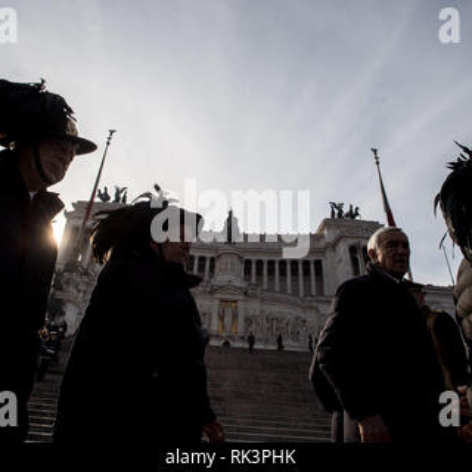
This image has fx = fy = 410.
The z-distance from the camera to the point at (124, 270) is 49.4 in.
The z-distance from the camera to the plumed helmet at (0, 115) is 46.5 in.
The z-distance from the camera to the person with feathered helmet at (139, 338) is 46.3 in.
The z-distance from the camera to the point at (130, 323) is 46.6 in.
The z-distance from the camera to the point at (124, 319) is 46.6 in.
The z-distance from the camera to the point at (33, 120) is 49.3 in.
